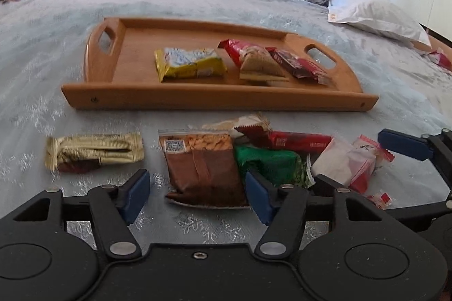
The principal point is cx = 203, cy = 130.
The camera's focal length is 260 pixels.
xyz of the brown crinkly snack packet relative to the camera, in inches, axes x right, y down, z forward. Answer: (0.1, 1.3, 6.0)
